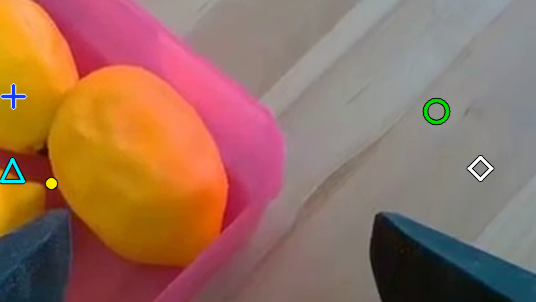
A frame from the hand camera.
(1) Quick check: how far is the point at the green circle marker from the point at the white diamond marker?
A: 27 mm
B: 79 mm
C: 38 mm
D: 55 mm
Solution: A
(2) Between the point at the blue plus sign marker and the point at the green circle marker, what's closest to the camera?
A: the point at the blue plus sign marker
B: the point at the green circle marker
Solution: A
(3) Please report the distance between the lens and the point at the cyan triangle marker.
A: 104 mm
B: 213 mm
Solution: B
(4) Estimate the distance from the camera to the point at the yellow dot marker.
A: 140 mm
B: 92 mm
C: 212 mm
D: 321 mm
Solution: C
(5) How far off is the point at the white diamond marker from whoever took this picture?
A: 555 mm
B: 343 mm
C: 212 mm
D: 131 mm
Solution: C
